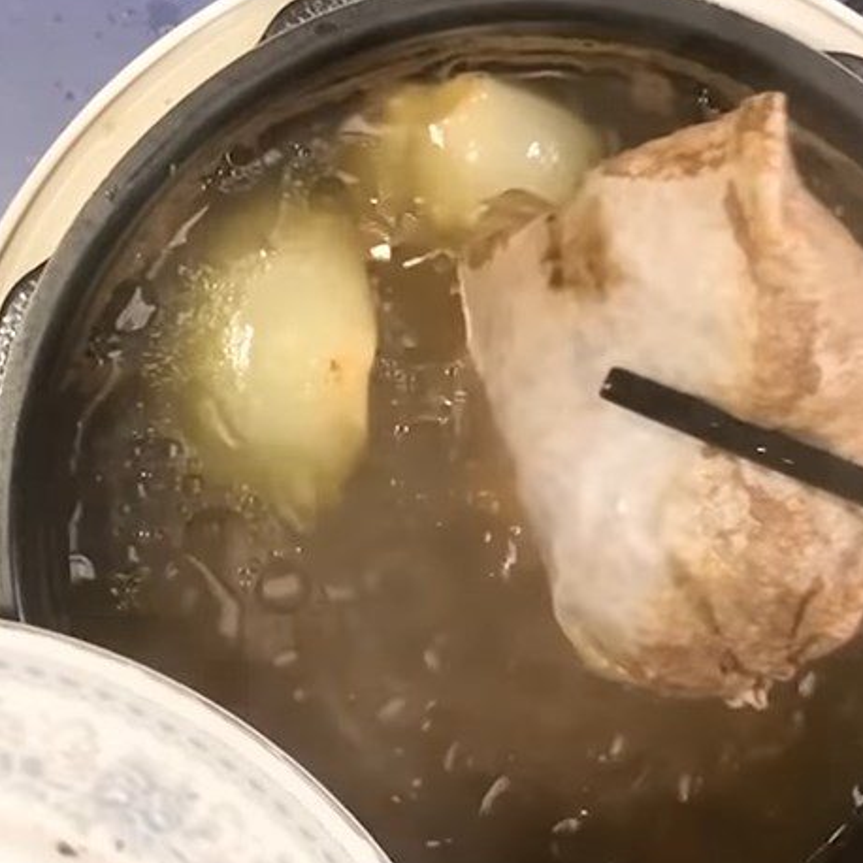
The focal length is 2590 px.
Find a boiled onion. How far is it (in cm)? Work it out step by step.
Position in the image: (279, 355)
Edge pixels: (276, 505), (287, 196)
Size in pixels = √((287 - 276)² + (505 - 196)²) = 309 px
True size ≈ 6.5 cm
Depth = focal length · true size / size in pixels = 2590 · 6.5 / 309 = 54.5 cm
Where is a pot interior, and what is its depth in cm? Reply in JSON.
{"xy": [449, 579], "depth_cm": 55.4}
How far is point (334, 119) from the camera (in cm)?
53.1
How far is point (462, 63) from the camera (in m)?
0.528
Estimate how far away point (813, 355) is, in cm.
50.5
